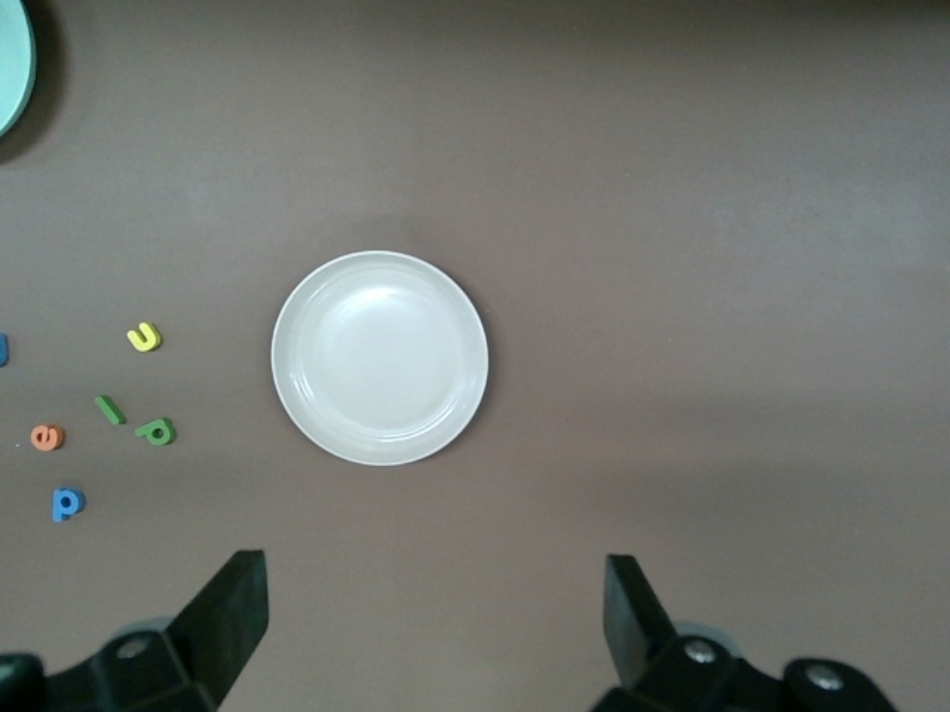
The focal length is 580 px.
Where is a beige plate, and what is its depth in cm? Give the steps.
Position in the image: (382, 358)
Endpoints: (270, 358), (489, 358)
Apparent size = 489 - 270 = 219 px
Actual size: about 20.1 cm
Depth = focal length * actual size / apparent size = 580 * 20.1 / 219 = 53.2 cm
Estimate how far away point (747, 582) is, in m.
0.574
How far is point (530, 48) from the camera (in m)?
0.513
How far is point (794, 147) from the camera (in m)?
0.521
